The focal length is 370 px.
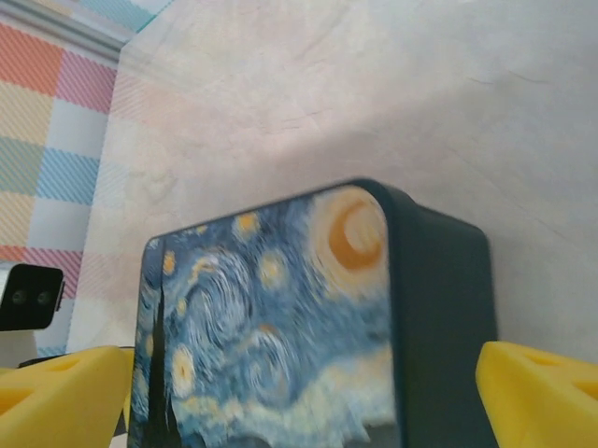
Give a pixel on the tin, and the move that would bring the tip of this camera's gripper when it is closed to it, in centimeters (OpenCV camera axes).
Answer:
(308, 318), offset (0.3, -0.6, 2.1)

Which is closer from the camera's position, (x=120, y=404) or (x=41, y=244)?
(x=120, y=404)

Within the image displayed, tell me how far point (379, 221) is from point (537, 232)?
0.078 m

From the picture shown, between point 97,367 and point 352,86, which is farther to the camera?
point 352,86

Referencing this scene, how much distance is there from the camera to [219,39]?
0.358m

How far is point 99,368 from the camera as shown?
0.271 ft

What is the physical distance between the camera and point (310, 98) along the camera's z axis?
0.245m

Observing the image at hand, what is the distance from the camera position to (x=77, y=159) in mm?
660

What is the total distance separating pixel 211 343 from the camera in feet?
0.499

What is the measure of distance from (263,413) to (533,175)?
5.28 inches

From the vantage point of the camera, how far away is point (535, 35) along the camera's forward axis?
0.149 metres

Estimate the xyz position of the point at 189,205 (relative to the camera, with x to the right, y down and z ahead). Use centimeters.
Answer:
(-10.1, -1.9, 35.1)

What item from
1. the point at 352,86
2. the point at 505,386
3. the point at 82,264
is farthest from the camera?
the point at 82,264

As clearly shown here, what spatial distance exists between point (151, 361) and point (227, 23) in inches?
12.17

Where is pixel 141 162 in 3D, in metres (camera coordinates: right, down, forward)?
(-0.196, -0.080, 0.467)

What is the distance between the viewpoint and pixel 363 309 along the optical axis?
0.100 m

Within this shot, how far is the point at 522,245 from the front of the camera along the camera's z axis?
141mm

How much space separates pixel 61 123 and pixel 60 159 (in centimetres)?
6.2
